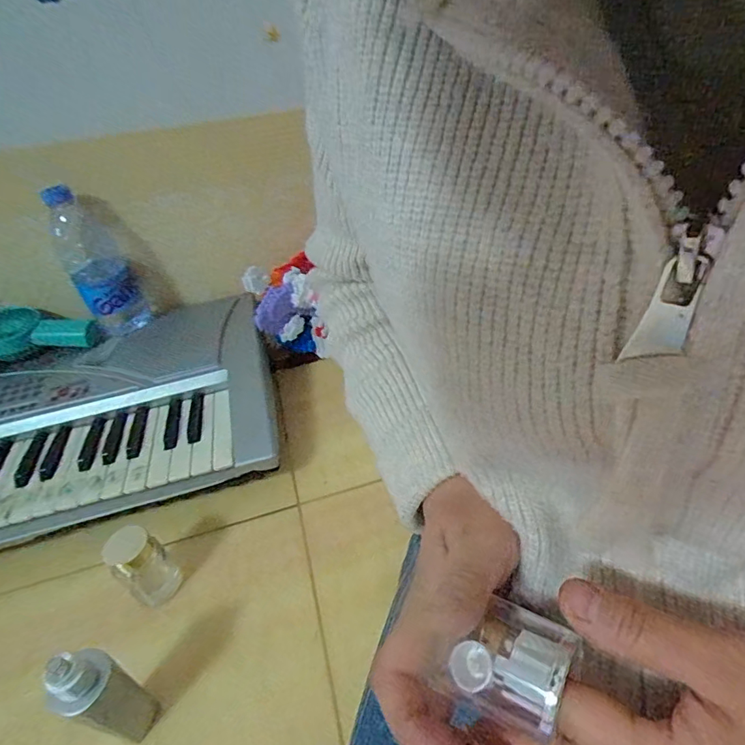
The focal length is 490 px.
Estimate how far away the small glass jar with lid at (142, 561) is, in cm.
45.8
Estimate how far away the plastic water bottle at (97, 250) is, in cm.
64.4
